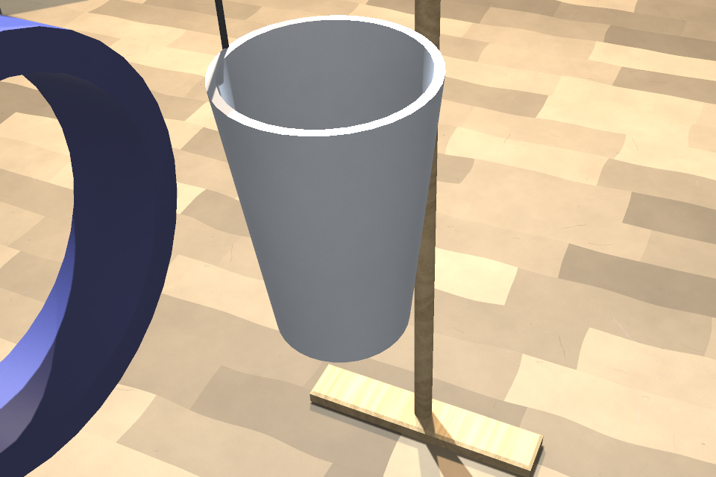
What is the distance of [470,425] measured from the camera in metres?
0.581

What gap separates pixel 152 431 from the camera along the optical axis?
1.979 ft

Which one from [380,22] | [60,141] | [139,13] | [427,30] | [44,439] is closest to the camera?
[44,439]

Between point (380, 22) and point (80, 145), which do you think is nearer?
point (80, 145)

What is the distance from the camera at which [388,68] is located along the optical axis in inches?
10.43

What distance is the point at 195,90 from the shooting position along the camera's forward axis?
3.139 ft

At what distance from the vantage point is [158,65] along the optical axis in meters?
1.004

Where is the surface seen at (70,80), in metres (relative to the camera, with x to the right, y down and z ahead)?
(-0.057, -0.031, 0.171)

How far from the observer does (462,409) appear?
0.592 metres

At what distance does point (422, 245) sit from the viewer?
486 mm

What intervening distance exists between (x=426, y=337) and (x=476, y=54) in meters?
0.540

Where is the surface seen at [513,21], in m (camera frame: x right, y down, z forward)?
(0.189, -0.263, 1.050)

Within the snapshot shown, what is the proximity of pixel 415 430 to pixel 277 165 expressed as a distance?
15.42 inches

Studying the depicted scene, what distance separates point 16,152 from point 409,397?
51.1 centimetres

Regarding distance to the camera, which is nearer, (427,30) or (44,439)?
(44,439)

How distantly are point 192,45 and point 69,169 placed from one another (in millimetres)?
262

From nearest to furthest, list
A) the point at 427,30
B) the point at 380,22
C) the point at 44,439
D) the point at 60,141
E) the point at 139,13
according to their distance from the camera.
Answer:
the point at 44,439 → the point at 380,22 → the point at 427,30 → the point at 60,141 → the point at 139,13

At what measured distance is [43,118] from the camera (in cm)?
92.6

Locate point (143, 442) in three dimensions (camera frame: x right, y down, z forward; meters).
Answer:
(-0.148, 0.141, 0.597)

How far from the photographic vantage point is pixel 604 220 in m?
0.757

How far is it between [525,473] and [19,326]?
0.406m

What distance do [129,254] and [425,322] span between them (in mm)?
340
